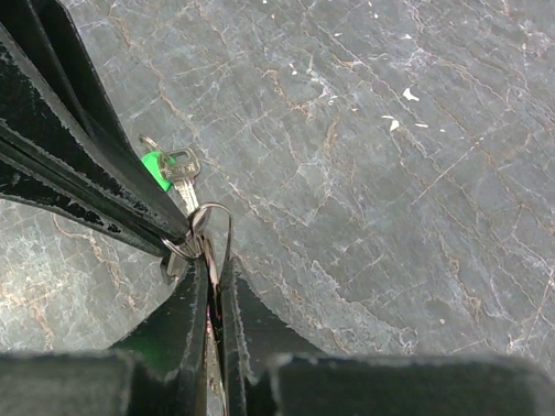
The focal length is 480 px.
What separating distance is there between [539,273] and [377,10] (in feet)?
0.65

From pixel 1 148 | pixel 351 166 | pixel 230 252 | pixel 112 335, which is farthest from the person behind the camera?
pixel 351 166

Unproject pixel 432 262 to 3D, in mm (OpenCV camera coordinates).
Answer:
(88, 31, 284)

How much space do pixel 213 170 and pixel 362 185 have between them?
3.58 inches

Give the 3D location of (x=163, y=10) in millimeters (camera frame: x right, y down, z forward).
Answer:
(-79, -136, 321)

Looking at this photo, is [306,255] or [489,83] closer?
[306,255]

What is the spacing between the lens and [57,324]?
24.7 centimetres

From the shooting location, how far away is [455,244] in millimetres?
289

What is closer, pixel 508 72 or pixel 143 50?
pixel 143 50

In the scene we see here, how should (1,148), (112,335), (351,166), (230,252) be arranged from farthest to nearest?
(351,166), (230,252), (112,335), (1,148)

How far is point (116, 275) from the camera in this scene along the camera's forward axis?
259 millimetres

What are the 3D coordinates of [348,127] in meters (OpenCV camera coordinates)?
(0.044, -0.051, 0.307)

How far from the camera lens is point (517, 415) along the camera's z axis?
34 mm

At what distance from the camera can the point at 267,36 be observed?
1.060ft

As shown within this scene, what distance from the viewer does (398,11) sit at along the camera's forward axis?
0.34 m

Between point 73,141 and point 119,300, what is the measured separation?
174 millimetres

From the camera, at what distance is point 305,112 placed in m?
0.31

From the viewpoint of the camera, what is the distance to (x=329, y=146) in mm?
301

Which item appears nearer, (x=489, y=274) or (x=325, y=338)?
(x=325, y=338)

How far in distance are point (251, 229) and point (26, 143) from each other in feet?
0.62

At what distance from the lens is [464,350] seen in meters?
0.27

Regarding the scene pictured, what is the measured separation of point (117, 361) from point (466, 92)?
0.33 metres

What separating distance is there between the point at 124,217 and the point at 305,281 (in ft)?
0.54
